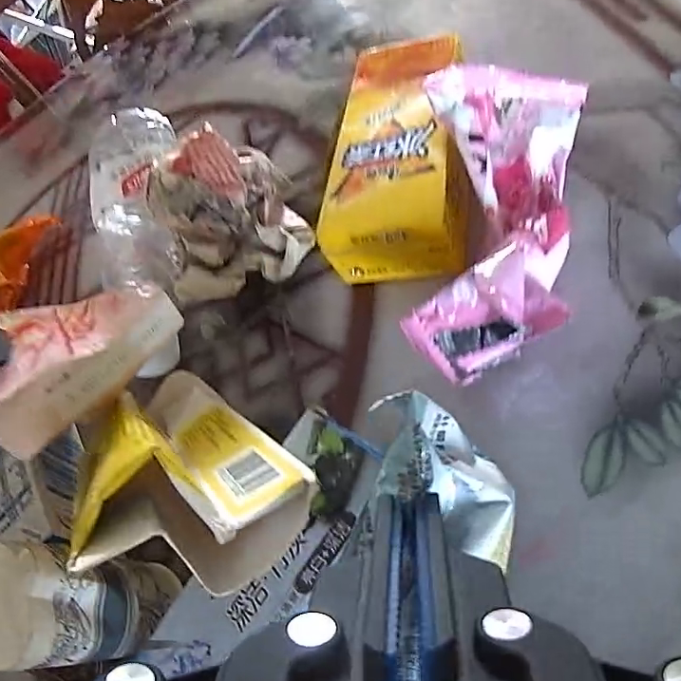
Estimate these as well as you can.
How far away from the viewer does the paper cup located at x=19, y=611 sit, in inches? It's about 5.8 inches away.
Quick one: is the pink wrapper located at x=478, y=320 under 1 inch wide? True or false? False.
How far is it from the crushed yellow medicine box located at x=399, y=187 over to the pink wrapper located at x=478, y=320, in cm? Roughly 7.8 centimetres.
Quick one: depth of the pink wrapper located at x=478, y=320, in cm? Approximately 18.3 centimetres.
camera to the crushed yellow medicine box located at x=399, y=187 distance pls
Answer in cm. Roughly 23.0 centimetres.
